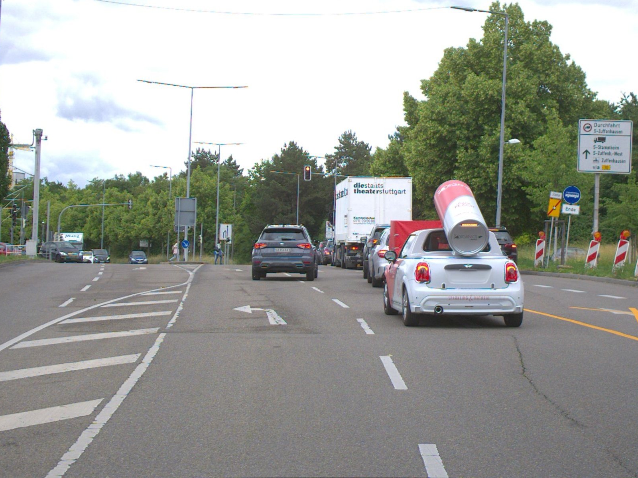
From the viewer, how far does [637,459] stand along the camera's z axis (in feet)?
28.7

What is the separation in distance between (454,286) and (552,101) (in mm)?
45093

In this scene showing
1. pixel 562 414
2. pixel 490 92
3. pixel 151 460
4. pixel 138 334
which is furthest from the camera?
pixel 490 92

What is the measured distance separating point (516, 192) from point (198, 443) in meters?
54.0

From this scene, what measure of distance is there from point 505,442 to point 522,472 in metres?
1.08

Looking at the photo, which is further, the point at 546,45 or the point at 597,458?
the point at 546,45

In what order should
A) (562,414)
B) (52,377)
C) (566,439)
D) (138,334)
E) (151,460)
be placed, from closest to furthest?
(151,460) → (566,439) → (562,414) → (52,377) → (138,334)

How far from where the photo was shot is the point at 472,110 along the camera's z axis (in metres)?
63.3

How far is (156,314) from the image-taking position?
816 inches

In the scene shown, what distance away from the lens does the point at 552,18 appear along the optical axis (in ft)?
212

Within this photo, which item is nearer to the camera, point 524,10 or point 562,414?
point 562,414

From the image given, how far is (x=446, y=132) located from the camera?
62.8 meters

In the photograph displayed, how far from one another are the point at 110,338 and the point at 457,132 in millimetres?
47055

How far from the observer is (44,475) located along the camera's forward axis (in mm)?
7989

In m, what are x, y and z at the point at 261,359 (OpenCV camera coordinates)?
(-0.61, 1.27, 14.50)

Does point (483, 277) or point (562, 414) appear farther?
point (483, 277)

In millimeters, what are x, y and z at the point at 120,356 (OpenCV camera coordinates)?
(-2101, 1240, 14469)

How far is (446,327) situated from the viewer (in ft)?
64.2

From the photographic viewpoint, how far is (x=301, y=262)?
36.6 meters

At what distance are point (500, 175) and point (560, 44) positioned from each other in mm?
7113

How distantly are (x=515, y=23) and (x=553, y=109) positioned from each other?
5178 millimetres

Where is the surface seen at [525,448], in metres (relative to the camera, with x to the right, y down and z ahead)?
(1.37, 1.38, 9.07)

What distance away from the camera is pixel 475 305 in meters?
19.1
